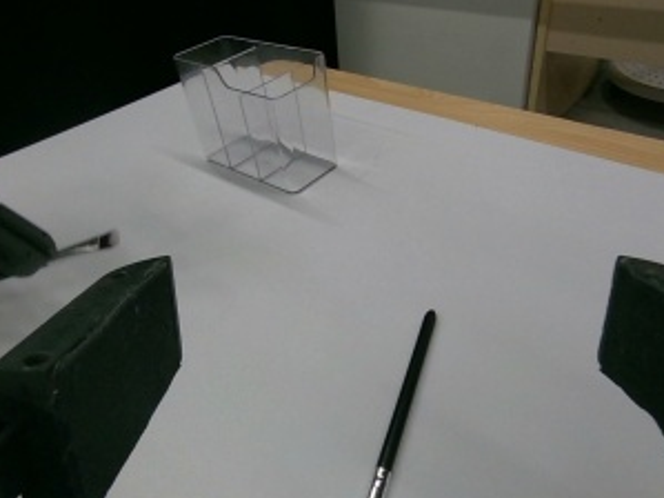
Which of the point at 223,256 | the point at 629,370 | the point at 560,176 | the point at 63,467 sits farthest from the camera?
the point at 560,176

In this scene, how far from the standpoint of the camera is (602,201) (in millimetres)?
353

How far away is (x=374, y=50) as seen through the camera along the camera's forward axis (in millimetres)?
1722

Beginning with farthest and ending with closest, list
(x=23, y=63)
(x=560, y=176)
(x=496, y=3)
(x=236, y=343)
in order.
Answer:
(x=496, y=3)
(x=23, y=63)
(x=560, y=176)
(x=236, y=343)

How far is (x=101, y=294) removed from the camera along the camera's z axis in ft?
0.257

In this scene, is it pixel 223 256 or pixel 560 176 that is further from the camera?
pixel 560 176

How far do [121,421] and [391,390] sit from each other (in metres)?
0.196

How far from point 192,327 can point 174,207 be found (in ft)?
0.478

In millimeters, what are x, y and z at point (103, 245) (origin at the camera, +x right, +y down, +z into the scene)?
(-177, -3, 378)

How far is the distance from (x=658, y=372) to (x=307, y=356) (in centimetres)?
21.3

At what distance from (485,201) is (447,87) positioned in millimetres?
1403

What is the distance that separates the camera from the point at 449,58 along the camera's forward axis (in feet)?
5.169

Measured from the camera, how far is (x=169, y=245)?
374 mm

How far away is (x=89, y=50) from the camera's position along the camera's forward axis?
108.8cm

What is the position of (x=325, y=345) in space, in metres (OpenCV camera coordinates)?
(-0.004, 0.056, 0.282)

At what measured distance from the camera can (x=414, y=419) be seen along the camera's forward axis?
0.785ft

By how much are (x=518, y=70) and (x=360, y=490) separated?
150.7cm

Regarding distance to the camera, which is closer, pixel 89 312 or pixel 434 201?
pixel 89 312

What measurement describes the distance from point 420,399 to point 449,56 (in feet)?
5.045

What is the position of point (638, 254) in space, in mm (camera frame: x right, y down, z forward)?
(199, 4, 306)

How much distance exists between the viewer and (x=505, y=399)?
0.241 m

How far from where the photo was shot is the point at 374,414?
244mm

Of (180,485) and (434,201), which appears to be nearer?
(180,485)
